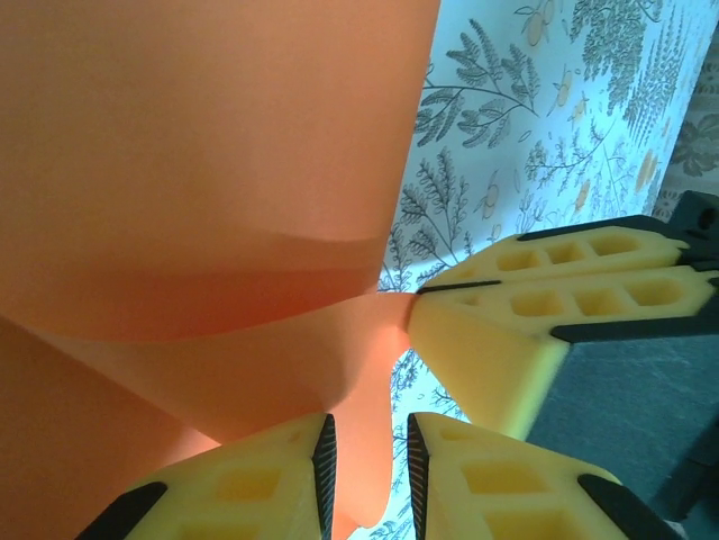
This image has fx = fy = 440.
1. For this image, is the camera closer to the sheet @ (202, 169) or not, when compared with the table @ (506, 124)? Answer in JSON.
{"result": true}
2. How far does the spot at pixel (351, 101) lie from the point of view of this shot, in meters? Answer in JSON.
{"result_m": 0.099}
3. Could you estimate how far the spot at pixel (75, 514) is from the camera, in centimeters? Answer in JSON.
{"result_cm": 8.0}
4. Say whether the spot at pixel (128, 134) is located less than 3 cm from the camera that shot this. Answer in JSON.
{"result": false}
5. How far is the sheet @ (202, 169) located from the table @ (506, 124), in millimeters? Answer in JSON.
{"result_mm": 122}
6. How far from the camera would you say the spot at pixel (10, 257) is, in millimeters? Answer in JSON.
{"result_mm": 61}
